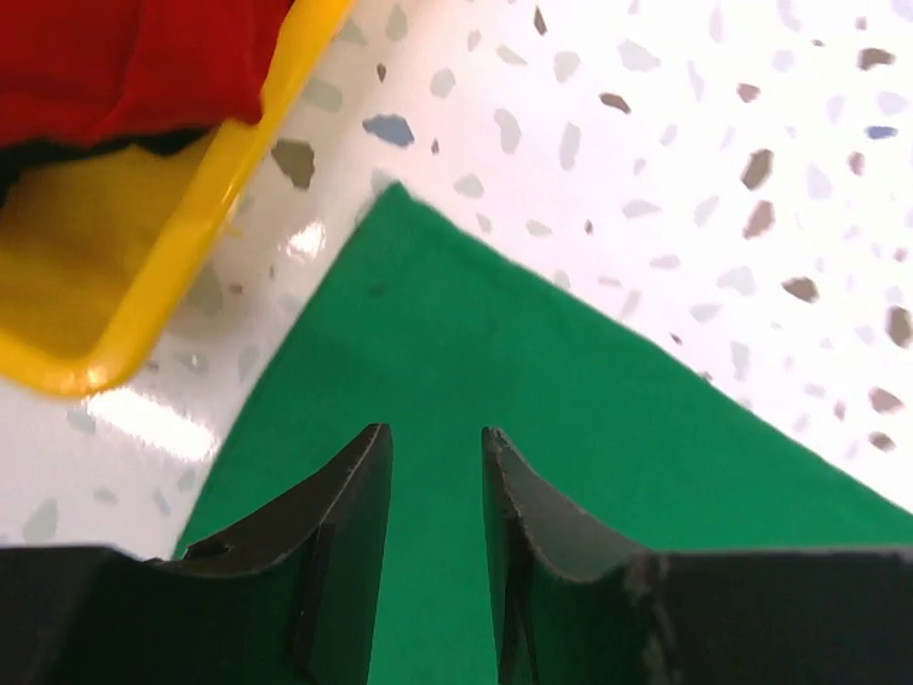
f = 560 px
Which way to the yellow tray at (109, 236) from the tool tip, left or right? Left
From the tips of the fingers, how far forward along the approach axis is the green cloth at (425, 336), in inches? Roughly 2.9in
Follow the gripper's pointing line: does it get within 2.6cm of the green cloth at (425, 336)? No
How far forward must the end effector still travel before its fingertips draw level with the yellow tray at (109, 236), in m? Roughly 0.082m
